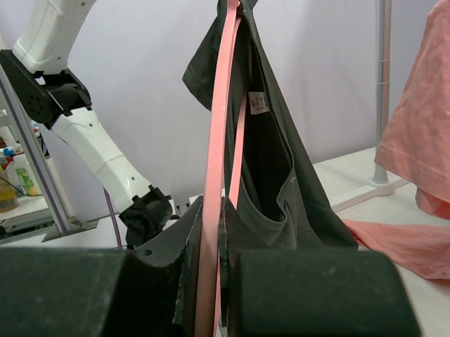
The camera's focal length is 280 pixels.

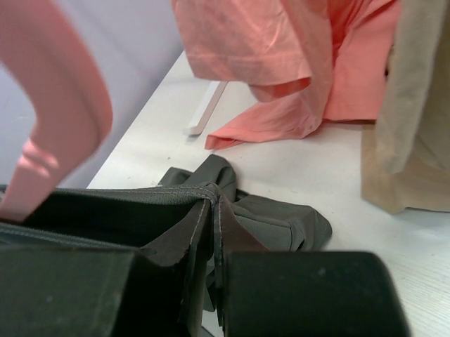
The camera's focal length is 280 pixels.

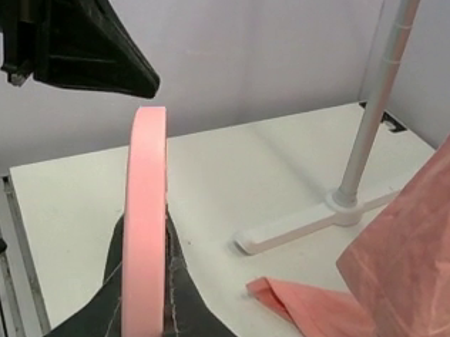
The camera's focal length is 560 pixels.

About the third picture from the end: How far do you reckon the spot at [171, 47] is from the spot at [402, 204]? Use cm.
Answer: 68 centimeters
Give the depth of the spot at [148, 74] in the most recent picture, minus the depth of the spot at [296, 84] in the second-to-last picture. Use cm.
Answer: 13 centimeters
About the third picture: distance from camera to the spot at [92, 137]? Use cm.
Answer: 94 centimeters
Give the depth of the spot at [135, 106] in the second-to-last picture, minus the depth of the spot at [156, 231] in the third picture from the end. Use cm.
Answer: 31 centimeters
